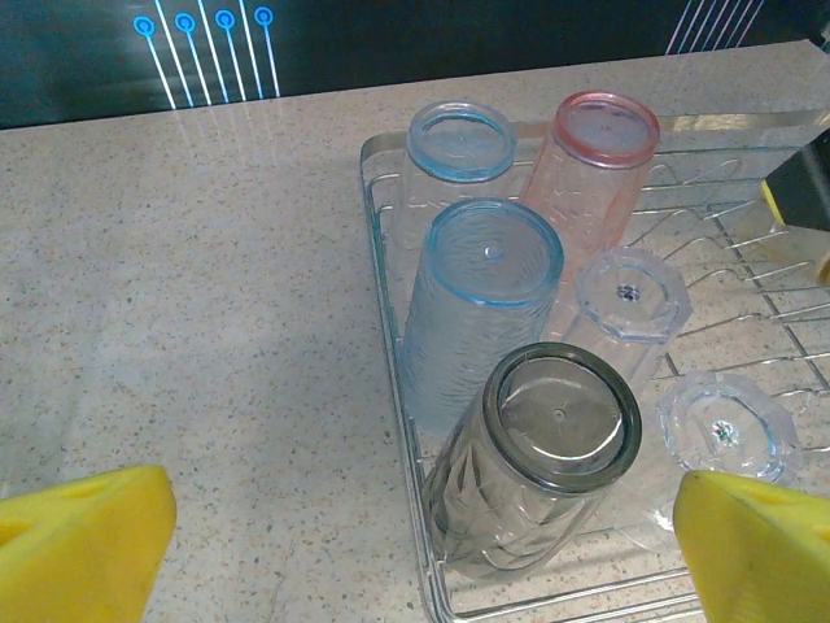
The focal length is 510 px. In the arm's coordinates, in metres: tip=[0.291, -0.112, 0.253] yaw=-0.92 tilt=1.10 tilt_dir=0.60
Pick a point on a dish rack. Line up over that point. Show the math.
Dish rack: pixel (759, 325)
Where the gripper would land: (388, 613)
Gap right in the picture ≈ 0.301 m
Gap up in the picture ≈ 0.211 m
Picture right, in the arm's axes = (cos(yaw), sin(yaw)) = (cos(-0.92), sin(-0.92)) = (0.606, -0.796)
Picture up, in the arm's axes = (-sin(yaw), cos(yaw)) = (0.796, 0.606)
Move = gap right × picture right + gap up × picture up = 0.301 × (0.606, -0.796) + 0.211 × (0.796, 0.606) = (0.350, -0.112) m
Goal = tip + move = (0.291, -0.112) + (0.350, -0.112) = (0.641, -0.224) m
Length of the move = √(0.350² + (-0.112)²) = 0.367 m
Lined up before the move (within 0.02 m)? 0.367 ≥ 0.02, so no
